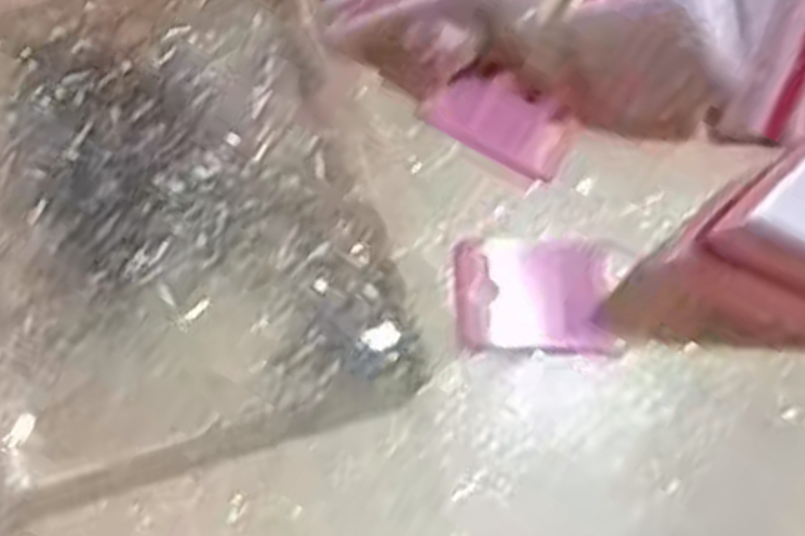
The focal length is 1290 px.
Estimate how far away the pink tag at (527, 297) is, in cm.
50.6
